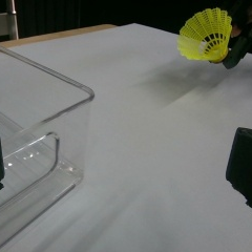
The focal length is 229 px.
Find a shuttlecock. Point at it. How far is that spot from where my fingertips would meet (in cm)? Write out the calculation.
Where the fingertips would meet: pixel (112, 141), depth ≈ 11.4 cm
Shuttlecock: pixel (207, 35), depth ≈ 28.0 cm
Forward = object depth - fingertip depth = 28.0 - 11.4 = 16.6 cm
Right of the fingertips ≈ 13.1 cm
Down from the fingertips ≈ -12.0 cm
Distance = √(forward² + right² + down²) = √(16.6² + 13.1² + (-12.0)²) = 24.3 cm
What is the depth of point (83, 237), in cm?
14.8
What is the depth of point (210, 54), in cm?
28.1
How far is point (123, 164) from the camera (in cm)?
20.5
